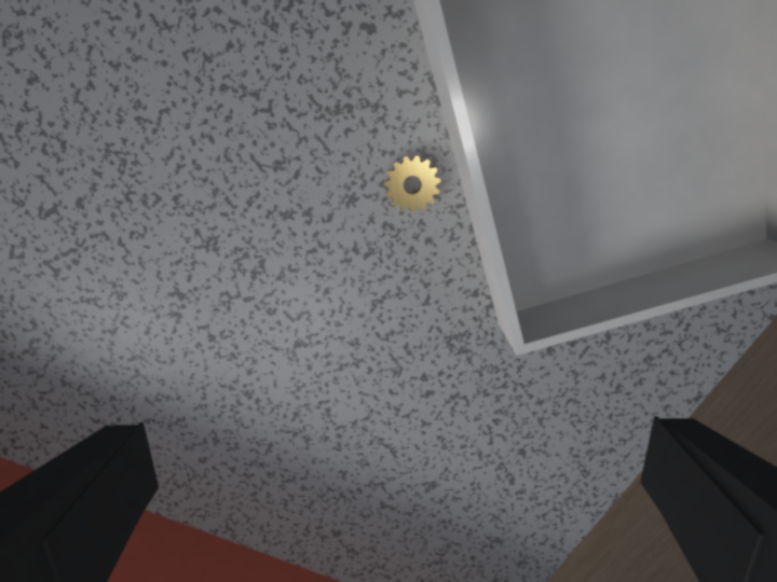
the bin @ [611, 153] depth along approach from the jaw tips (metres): 0.289
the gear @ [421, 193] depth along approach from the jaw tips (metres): 0.281
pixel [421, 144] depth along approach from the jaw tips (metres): 0.290
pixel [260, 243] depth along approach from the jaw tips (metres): 0.288
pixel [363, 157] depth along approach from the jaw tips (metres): 0.290
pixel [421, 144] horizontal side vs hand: right
